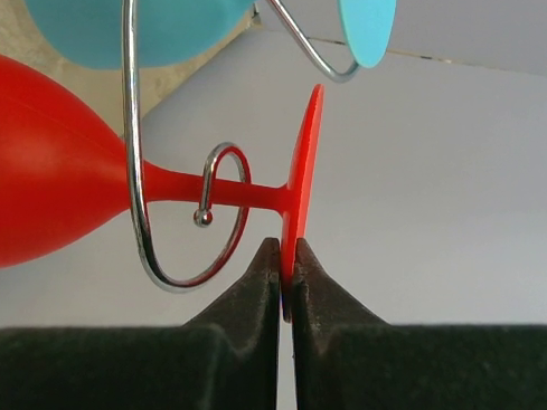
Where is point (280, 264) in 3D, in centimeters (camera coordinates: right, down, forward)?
(0.2, 1.6, 12.3)

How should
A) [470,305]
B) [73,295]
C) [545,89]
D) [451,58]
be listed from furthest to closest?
[451,58] > [545,89] > [73,295] > [470,305]

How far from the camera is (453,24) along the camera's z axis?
1.766 ft

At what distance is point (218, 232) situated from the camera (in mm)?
451

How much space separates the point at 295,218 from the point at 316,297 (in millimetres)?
44

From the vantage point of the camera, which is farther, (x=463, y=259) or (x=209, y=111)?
(x=209, y=111)

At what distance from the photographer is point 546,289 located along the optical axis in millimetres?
360

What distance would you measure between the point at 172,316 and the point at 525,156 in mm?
391

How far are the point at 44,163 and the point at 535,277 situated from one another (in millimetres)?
385

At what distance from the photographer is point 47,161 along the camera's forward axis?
129 mm

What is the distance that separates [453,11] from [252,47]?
292 millimetres

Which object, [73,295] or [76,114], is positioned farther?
[73,295]

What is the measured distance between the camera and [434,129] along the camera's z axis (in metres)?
0.501

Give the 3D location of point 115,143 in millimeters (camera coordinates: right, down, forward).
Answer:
(-51, -20, 142)

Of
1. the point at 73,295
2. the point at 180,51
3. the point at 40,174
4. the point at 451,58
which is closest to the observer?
the point at 40,174

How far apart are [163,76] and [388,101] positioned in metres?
0.284

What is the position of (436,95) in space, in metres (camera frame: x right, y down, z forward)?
(0.204, -0.137, 0.538)

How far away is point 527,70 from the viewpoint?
0.532m

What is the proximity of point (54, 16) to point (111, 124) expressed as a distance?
0.303m

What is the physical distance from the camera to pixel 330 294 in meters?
0.095

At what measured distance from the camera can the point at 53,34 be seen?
0.224m

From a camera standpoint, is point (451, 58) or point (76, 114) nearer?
point (76, 114)

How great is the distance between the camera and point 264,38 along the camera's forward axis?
68.4 cm
